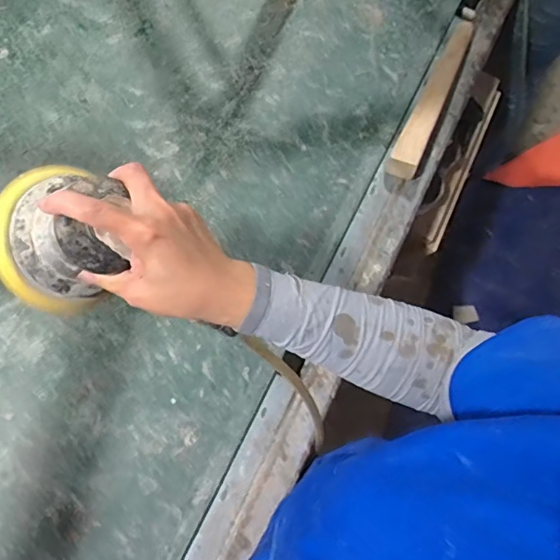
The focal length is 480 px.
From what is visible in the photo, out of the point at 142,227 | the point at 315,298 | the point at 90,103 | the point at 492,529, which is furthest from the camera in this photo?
the point at 90,103

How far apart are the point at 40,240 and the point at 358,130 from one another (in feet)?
1.882

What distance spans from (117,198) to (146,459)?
40.2cm

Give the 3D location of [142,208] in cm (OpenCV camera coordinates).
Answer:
(-9.7, -5.1, 32.6)

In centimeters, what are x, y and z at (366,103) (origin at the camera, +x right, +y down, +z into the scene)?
(14.3, -29.7, 78.9)

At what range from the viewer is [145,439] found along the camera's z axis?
61.6 cm

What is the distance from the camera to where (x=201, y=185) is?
71.1 cm

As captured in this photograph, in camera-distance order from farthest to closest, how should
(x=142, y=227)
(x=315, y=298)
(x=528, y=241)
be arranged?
(x=528, y=241) > (x=315, y=298) > (x=142, y=227)

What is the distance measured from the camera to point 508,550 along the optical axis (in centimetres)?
21.4

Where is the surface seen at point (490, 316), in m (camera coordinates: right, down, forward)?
(0.657, 0.106, 1.592)

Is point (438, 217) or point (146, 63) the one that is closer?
point (146, 63)

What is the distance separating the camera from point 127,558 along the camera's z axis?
58.5cm

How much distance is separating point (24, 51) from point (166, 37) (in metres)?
0.244

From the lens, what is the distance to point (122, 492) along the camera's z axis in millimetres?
598

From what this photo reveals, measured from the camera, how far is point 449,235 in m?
1.534

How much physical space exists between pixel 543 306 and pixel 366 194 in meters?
1.221

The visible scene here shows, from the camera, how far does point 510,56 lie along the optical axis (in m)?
1.048

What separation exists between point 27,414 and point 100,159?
0.377 m

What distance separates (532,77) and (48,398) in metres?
1.199

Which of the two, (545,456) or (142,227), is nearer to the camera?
(545,456)

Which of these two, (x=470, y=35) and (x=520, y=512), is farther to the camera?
(x=470, y=35)

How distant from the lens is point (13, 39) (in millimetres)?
752

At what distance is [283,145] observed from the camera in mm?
751
